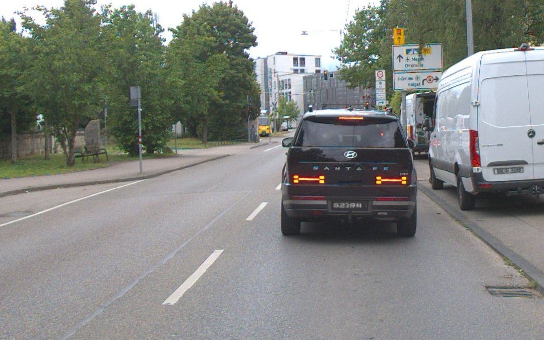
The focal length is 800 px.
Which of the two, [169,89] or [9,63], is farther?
[169,89]

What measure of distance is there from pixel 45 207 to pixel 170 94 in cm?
2445

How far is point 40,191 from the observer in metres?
23.5

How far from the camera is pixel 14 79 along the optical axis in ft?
114

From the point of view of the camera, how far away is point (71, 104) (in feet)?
104

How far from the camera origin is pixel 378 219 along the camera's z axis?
10546 millimetres

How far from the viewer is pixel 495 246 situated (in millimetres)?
10239

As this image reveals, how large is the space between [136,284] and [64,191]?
16237mm

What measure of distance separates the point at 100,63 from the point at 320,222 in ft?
74.0

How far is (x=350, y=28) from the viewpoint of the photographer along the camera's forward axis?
7176 cm

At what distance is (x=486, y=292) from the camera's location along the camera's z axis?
298 inches

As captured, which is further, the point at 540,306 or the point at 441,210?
the point at 441,210

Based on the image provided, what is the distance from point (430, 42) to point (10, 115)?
20.0 metres

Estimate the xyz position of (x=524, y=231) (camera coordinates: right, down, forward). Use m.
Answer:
(3.54, 0.83, 11.05)

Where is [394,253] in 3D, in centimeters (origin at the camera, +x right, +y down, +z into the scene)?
(150, 98, 982)

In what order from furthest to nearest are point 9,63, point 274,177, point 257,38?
1. point 257,38
2. point 9,63
3. point 274,177

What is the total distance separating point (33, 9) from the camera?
98.9 ft

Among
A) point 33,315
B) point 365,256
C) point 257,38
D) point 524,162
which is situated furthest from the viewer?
point 257,38

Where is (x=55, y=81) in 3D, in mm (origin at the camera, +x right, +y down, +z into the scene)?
(-8209, -3242, 31621)

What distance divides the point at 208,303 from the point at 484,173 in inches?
272

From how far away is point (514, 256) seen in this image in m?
9.28

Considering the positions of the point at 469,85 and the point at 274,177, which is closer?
the point at 469,85

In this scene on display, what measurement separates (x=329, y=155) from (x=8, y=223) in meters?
7.55
